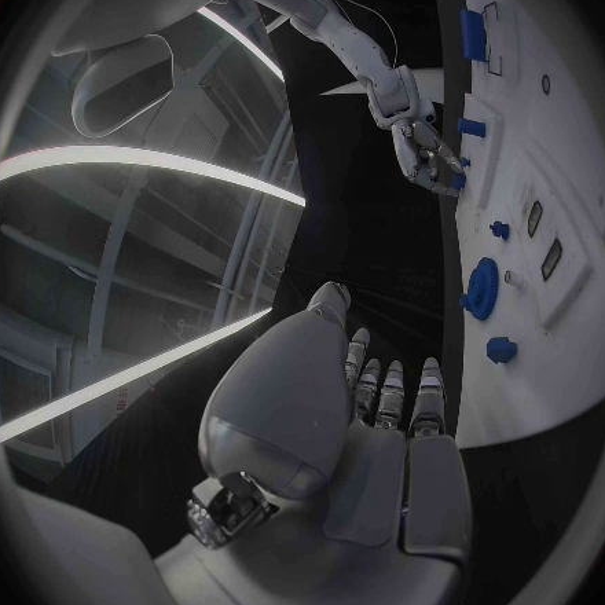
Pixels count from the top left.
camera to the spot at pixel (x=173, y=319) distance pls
201cm
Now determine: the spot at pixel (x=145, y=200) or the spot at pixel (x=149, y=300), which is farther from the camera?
The spot at pixel (x=149, y=300)
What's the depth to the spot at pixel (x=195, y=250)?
203cm
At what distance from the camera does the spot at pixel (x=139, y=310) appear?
171cm
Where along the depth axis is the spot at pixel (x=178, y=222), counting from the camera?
188cm
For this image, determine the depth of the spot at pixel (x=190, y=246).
196cm
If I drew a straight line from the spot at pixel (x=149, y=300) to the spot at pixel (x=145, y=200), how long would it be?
91cm
